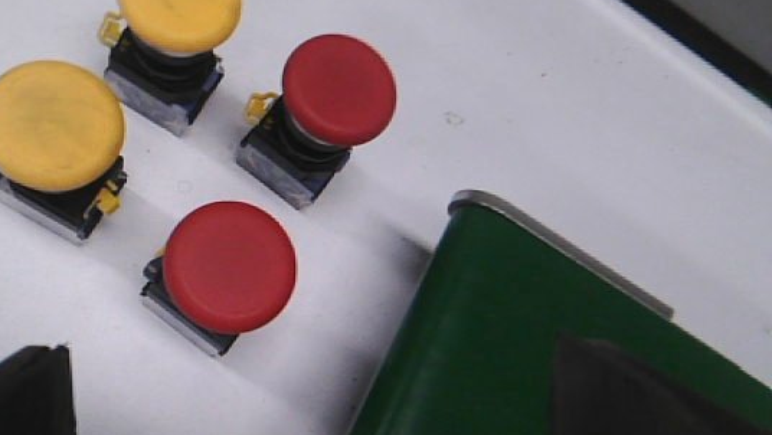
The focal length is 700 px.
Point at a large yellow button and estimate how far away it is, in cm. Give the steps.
Position in the image: (49, 118)
Edges: (51, 61), (51, 190)
Size in the image = 190 - 61 = 129 px
Actual size ≈ 3.7 cm
Distance = focal length × actual size / size in the image = 700 × 3.7 / 129 = 20.1 cm
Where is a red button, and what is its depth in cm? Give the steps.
Position in the image: (229, 258)
Edges: (183, 220), (276, 313)
Size in the image = √((276 - 183)² + (313 - 220)²) = 132 px
Actual size ≈ 3.7 cm
Distance = focal length × actual size / size in the image = 700 × 3.7 / 132 = 19.6 cm
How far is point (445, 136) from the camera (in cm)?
31.4
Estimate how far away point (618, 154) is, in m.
0.338
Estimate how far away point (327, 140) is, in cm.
22.0
